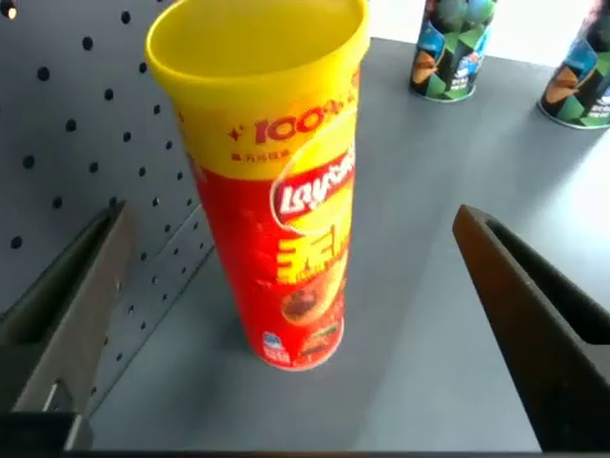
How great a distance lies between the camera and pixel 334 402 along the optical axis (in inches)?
9.93

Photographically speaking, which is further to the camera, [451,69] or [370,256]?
[451,69]

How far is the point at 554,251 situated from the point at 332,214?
227mm

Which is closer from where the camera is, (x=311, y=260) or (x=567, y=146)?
(x=311, y=260)

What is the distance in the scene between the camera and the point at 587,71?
15.00 inches

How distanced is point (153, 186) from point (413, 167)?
24.2 centimetres

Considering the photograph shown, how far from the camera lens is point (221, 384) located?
262mm

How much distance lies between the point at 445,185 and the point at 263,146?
0.911ft

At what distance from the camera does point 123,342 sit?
261mm

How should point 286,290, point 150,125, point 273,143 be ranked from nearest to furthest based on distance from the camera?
1. point 273,143
2. point 286,290
3. point 150,125

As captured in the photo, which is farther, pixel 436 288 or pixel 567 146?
pixel 567 146

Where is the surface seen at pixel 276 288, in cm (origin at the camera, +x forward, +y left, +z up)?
(19.0, 1.3, -2.7)

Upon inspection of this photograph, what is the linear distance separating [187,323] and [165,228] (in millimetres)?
72

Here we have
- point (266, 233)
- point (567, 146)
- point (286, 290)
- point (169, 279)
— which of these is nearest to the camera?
point (266, 233)

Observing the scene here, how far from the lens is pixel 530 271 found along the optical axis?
0.104 meters

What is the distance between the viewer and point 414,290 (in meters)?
0.303

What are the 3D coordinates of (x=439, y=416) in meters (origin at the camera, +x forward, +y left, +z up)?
(0.245, -0.076, -0.108)

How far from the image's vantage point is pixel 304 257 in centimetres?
17.6

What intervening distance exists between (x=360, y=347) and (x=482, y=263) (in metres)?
0.174

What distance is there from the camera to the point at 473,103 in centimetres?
45.2

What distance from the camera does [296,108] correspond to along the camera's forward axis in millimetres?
121

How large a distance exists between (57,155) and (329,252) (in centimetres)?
13.0

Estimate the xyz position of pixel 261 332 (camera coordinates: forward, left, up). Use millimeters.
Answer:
(233, 25, -59)
